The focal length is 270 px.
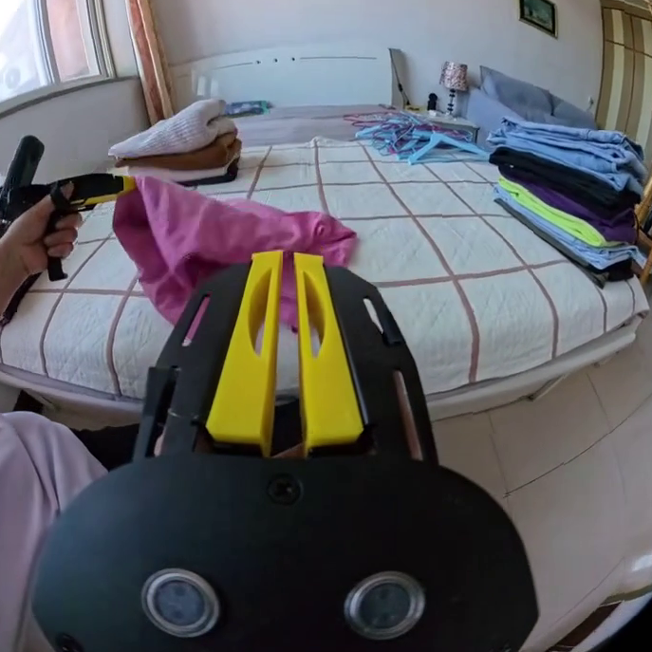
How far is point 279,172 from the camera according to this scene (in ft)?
2.19

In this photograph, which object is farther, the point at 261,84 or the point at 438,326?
the point at 261,84

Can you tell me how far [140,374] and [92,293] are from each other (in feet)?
0.65

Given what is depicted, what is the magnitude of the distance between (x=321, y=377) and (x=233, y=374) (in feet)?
0.08

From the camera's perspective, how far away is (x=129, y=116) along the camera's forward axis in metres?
1.07

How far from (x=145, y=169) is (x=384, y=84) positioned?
2047 millimetres

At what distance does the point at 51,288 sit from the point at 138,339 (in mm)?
303

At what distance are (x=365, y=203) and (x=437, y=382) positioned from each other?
1.301 feet

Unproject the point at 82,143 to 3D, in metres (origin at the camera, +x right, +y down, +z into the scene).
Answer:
(-1.241, -0.917, 0.770)

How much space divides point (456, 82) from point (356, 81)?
848 mm

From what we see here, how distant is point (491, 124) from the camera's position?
4.703ft

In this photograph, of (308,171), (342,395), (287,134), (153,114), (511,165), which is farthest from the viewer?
(153,114)

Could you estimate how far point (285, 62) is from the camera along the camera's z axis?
1356 millimetres

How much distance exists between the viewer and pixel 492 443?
2.553ft

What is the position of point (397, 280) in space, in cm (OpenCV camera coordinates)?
(10.9, -6.7, 39.5)

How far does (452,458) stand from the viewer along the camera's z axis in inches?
29.90

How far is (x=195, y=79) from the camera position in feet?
4.33

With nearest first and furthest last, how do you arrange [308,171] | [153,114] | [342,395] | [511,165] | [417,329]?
[342,395], [417,329], [511,165], [308,171], [153,114]

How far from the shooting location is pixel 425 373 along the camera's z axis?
0.36 m

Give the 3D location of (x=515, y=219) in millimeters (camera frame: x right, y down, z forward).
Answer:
(479, -240, 539)

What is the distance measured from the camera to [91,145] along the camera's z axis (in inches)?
33.10

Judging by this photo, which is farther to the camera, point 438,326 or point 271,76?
point 271,76

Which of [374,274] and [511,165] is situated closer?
[374,274]
